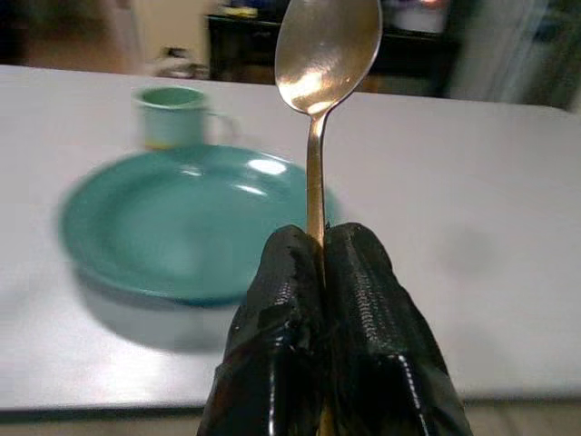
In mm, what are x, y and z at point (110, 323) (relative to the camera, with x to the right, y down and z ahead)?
(-113, 69, 232)

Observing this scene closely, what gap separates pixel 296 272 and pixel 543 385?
0.248m

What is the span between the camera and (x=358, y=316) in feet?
0.207

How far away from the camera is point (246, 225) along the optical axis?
32.5cm

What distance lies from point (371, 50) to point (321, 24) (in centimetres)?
2.4

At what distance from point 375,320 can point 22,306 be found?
259 millimetres

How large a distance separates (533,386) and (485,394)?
35 mm

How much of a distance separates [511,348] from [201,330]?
211 millimetres

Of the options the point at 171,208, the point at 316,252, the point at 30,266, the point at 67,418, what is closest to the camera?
the point at 316,252

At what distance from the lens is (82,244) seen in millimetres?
266

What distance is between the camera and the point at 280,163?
1.240 ft

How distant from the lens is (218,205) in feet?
1.140

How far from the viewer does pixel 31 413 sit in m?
0.186

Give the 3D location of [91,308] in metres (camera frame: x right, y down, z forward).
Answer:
(-0.130, 0.061, 0.240)

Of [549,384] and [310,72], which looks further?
[549,384]

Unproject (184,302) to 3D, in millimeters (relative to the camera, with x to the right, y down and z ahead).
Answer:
(-71, 59, 247)

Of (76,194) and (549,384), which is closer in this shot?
(549,384)

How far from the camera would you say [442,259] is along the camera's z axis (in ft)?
1.076

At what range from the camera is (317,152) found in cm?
12.7

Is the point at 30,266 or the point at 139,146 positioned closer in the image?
the point at 30,266

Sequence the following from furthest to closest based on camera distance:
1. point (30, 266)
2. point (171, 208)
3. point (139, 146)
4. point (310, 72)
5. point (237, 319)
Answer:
point (139, 146)
point (171, 208)
point (30, 266)
point (310, 72)
point (237, 319)

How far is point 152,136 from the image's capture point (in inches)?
14.93

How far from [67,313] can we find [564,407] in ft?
1.032
